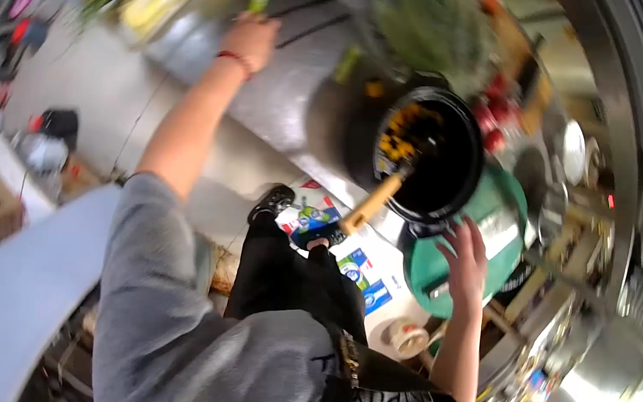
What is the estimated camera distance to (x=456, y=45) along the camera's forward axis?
1.180 feet

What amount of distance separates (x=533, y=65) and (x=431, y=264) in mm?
708

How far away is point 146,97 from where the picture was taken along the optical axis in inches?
44.12

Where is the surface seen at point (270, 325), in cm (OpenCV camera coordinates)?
(-4.9, 12.0, 23.2)

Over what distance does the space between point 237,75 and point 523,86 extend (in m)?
0.734

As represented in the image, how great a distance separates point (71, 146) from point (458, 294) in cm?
190.5

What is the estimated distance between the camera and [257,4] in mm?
384

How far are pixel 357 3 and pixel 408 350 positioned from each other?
192.2cm

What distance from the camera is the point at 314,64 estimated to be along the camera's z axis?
0.447 m

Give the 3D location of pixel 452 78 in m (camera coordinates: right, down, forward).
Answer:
(0.245, -0.232, 0.412)

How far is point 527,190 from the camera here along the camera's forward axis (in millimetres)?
679

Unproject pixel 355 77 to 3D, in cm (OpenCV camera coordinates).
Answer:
(6.7, -24.1, 47.5)

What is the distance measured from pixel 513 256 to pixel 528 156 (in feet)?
1.043

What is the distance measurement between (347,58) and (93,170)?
1430mm

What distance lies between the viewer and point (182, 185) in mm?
271

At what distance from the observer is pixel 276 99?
45.9 centimetres

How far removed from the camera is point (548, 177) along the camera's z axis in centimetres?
66.3

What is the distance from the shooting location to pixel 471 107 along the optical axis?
541 mm
